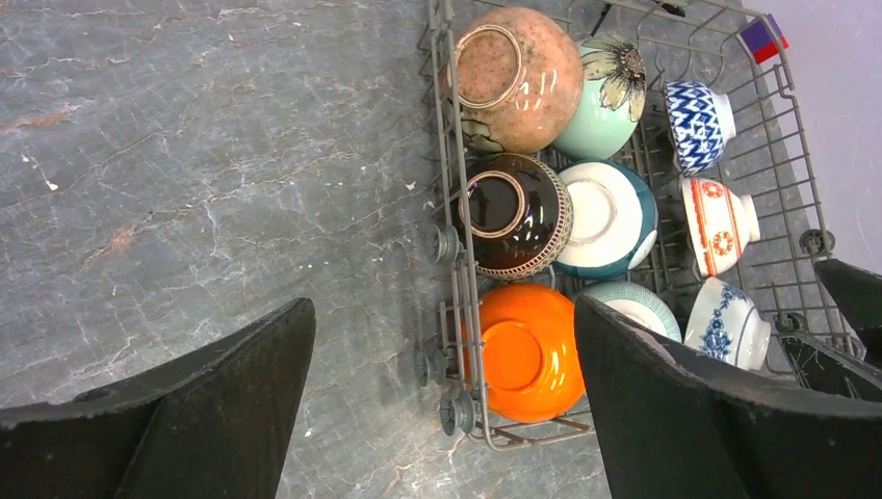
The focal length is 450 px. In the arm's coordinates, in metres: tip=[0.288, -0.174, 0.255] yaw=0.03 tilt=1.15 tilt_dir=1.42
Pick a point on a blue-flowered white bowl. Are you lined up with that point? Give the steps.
Blue-flowered white bowl: pixel (728, 323)
Going straight down, the gripper lands at: (334, 338)
Gap right in the picture ≈ 0.356 m
Gap up in the picture ≈ 0.011 m
Picture right, in the arm's axes = (cos(yaw), sin(yaw)) = (cos(0.03), sin(0.03)) = (1.000, 0.030)
Picture up, in the arm's axes = (-sin(yaw), cos(yaw)) = (-0.030, 1.000)
Move = gap right × picture right + gap up × picture up = 0.356 × (1.000, 0.030) + 0.011 × (-0.030, 1.000) = (0.356, 0.022) m
Target = tip + move = (0.288, -0.174) + (0.356, 0.022) = (0.644, -0.152) m
Distance to move = √(0.356² + 0.022²) = 0.357 m
Lined up (within 0.02 m)? 0.357 ≥ 0.02, so no
